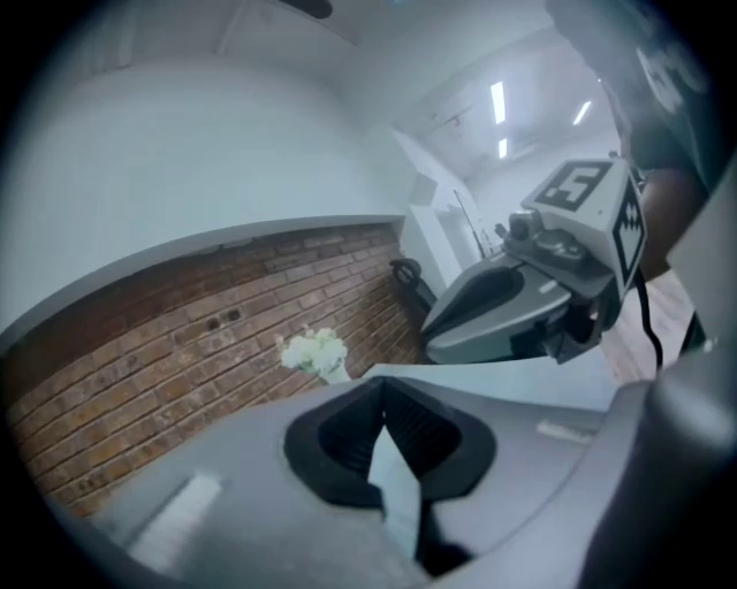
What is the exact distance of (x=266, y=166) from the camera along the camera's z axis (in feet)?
1.651

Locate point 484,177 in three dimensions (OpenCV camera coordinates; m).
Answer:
(3.050, -3.194, 3.806)

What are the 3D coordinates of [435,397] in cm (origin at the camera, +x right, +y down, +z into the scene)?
(3.1, 5.3, 7.7)

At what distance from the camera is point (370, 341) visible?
80.9 centimetres

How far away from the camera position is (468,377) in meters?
0.423

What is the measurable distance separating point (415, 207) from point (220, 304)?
47.62 inches

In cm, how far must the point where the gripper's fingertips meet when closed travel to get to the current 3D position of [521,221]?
15.3

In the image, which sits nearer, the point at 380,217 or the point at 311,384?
the point at 311,384

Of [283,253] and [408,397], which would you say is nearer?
[408,397]

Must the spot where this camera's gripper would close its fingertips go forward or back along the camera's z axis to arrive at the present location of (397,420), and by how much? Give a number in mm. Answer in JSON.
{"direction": "back", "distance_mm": 21}

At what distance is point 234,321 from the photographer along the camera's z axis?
45.9 cm

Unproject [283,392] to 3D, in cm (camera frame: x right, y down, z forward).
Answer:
(-30.1, 33.6, 49.7)

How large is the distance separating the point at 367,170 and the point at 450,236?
4.179ft

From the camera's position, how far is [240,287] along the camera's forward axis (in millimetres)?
495

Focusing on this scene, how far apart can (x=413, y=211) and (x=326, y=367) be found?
3.617 feet

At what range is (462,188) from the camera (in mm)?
3452

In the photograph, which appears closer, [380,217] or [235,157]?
[235,157]

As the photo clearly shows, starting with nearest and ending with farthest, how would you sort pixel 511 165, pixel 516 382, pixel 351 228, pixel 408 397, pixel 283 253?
pixel 408 397
pixel 516 382
pixel 283 253
pixel 351 228
pixel 511 165

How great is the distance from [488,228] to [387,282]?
4.762m

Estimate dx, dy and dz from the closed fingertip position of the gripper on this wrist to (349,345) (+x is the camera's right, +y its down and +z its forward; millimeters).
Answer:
(-112, 175, 616)

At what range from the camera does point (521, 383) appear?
0.306 meters

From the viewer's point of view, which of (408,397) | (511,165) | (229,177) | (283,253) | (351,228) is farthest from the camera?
(511,165)

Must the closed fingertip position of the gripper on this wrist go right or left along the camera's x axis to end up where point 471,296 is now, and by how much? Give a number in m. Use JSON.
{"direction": "right", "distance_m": 0.083}

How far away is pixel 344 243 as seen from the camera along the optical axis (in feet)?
2.829

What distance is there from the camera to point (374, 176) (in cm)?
99.0

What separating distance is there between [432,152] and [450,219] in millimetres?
1844

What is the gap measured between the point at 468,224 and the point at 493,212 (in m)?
2.529
